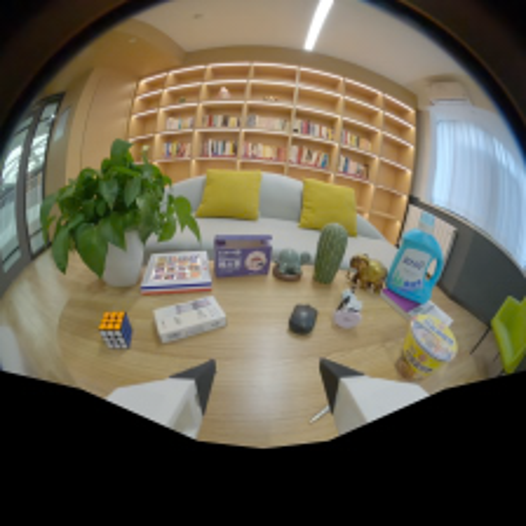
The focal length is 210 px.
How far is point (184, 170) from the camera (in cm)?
243.1
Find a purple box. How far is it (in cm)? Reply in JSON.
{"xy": [243, 254], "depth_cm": 56.7}
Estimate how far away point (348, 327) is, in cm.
42.7
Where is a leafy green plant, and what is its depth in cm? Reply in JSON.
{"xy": [111, 205], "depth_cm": 28.7}
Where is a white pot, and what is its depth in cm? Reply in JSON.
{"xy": [123, 264], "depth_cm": 42.1}
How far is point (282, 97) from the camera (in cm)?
197.6
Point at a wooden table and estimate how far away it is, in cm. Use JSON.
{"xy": [252, 353], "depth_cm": 35.6}
